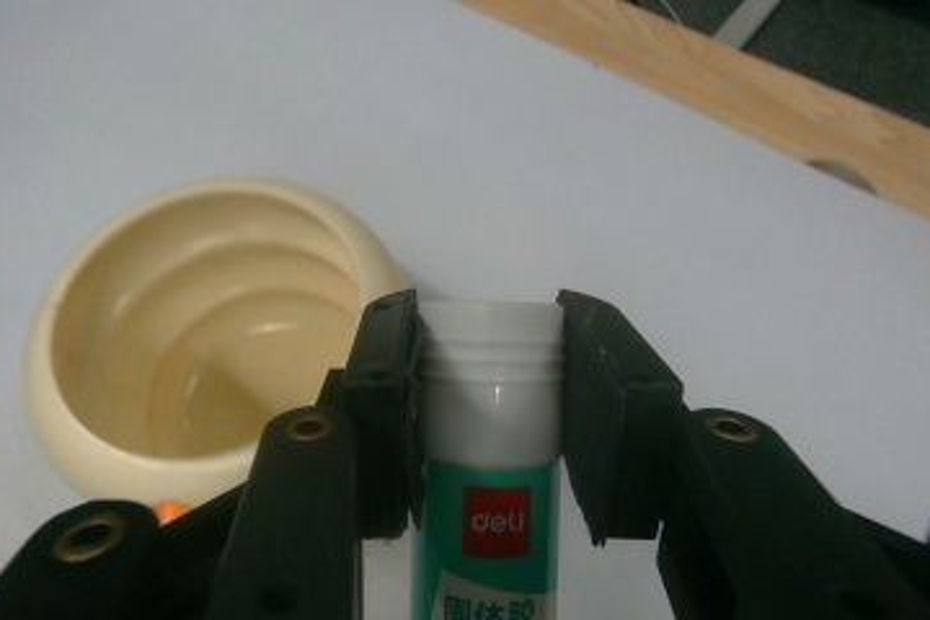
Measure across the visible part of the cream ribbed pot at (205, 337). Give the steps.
Real size ~ 9.6 cm
Opposite edges: (62, 474), (314, 193)
Size in pixels = sqrt((314 - 62)**2 + (474 - 193)**2) = 377 px
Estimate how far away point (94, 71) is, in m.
0.327
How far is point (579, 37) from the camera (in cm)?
37.7
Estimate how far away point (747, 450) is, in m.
0.066
